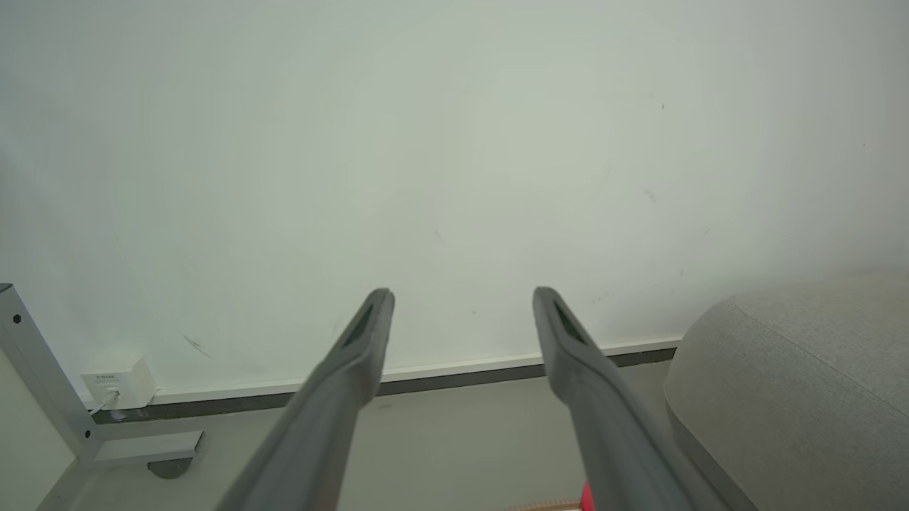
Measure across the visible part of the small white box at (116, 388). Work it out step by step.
Physical size ≈ 10.5 cm
Opposite edges: (93, 398), (150, 374)
Apparent size = √((150 - 93)² + (398 - 374)²) = 62 px
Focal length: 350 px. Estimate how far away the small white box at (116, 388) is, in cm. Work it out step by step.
Distance from the camera = focal length · physical size / apparent size = 350 · 10.5 / 62 = 59.3 cm
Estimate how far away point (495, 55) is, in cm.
53.2
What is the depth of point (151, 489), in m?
0.570
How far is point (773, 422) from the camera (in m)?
0.432
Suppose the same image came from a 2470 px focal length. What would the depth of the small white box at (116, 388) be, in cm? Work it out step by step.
Distance from the camera = focal length · physical size / apparent size = 2470 · 10.5 / 62 = 418.3 cm
